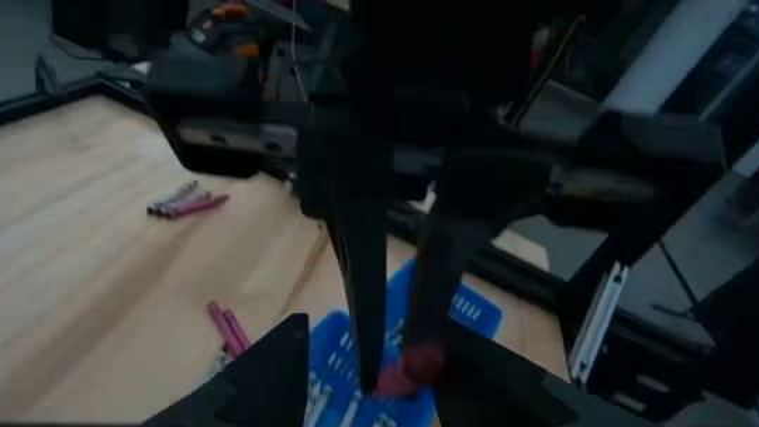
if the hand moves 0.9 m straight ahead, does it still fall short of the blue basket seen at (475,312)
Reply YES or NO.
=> NO.
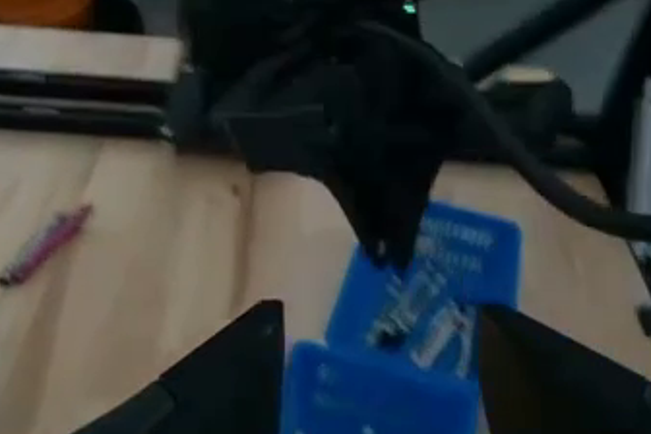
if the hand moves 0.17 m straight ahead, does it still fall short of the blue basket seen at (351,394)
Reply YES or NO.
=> YES.
